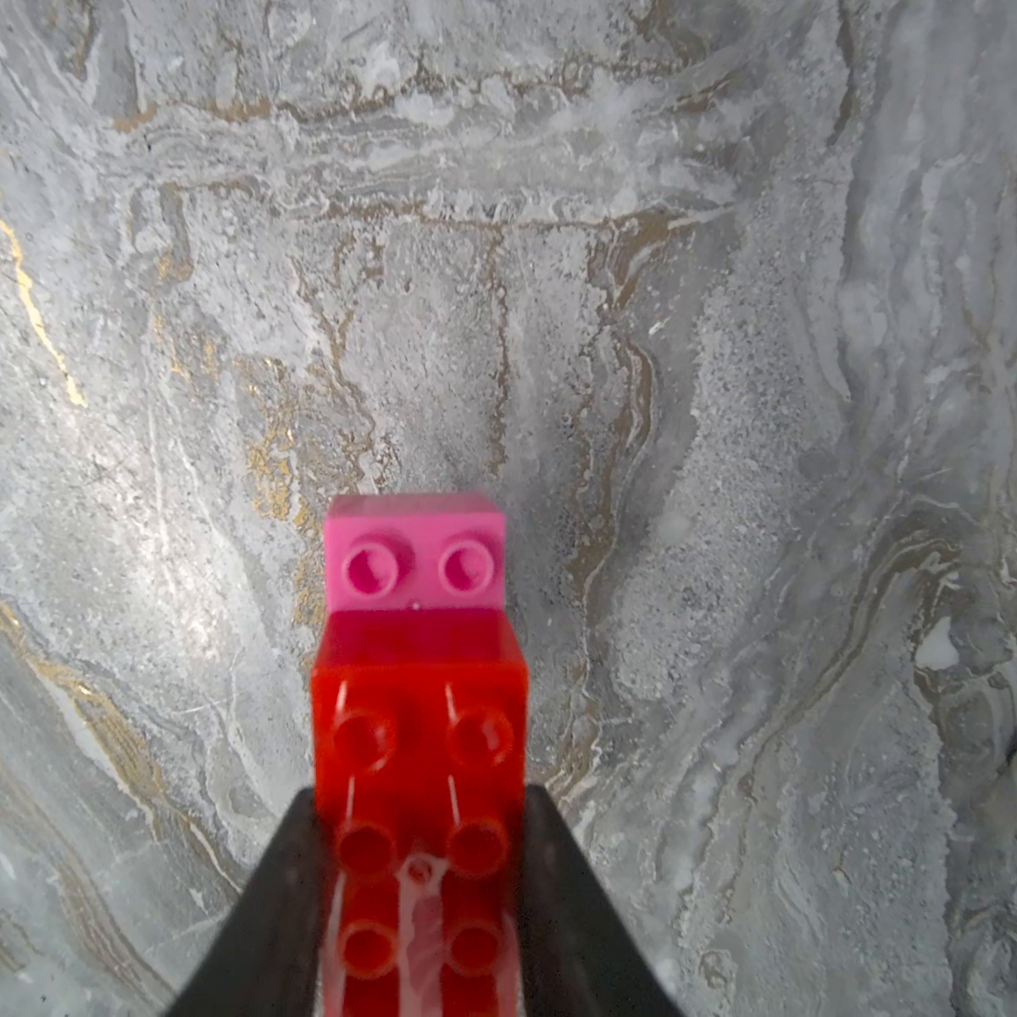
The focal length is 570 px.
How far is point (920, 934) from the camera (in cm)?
26.9
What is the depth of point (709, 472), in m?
0.205
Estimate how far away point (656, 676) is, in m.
0.221
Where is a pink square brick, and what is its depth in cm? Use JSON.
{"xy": [414, 548], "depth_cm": 9.2}
